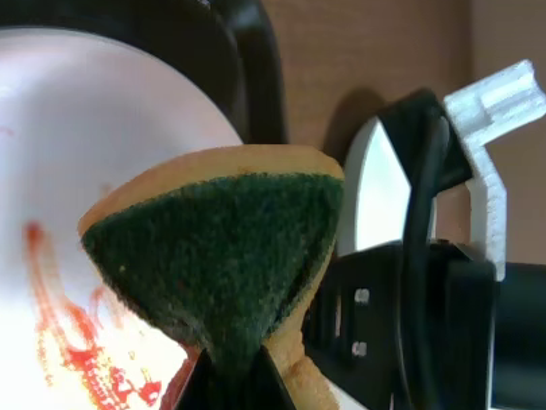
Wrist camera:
The point at (287,70) or the point at (371,317), farther from camera?
Answer: the point at (287,70)
Can you estimate how far the point at (438,104) is from the point at (287,70)?
Answer: 11.3cm
Distance between the point at (542,381) and the point at (148,341) please
Answer: 14.2cm
What's the depth to the point at (438,104)?
Answer: 17.3cm
